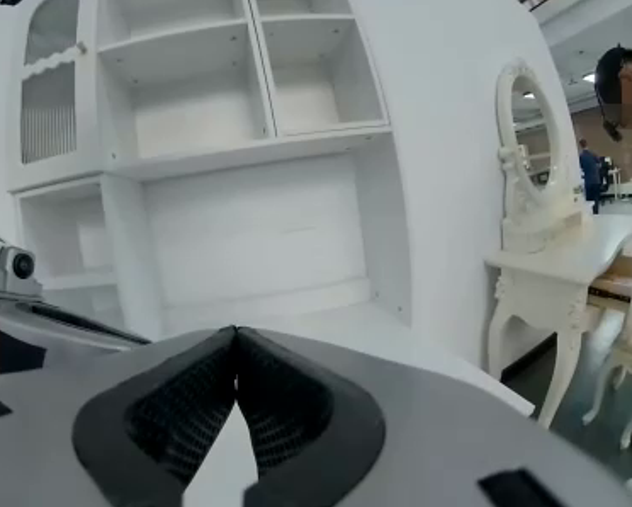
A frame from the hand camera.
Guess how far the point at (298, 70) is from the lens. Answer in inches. 28.5in
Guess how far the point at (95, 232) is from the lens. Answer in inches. 24.3in
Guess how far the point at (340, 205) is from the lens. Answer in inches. 33.5in
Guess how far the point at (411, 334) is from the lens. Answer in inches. 26.9in
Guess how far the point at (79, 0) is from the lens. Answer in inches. 10.6in
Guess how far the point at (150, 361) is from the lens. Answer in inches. 2.7in
